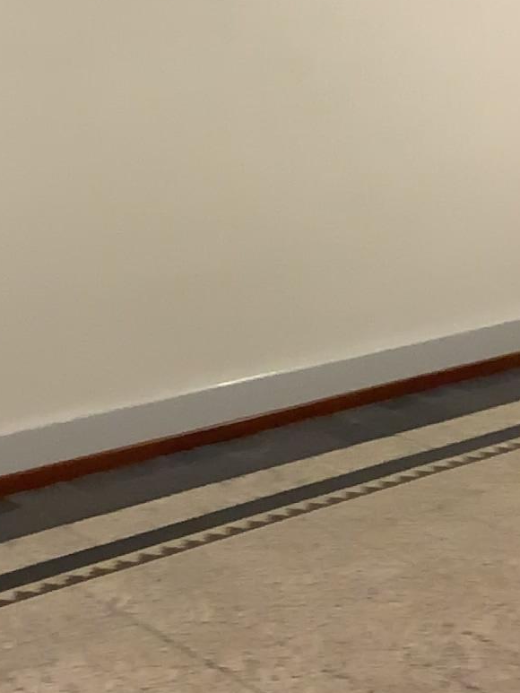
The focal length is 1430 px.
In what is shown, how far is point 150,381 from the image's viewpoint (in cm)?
504

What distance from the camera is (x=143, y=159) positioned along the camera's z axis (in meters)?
4.87

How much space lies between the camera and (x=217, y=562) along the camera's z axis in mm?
4109

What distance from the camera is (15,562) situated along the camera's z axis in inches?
161

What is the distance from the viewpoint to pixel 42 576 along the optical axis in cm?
401

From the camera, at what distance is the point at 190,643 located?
3.62m

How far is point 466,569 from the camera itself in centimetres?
406
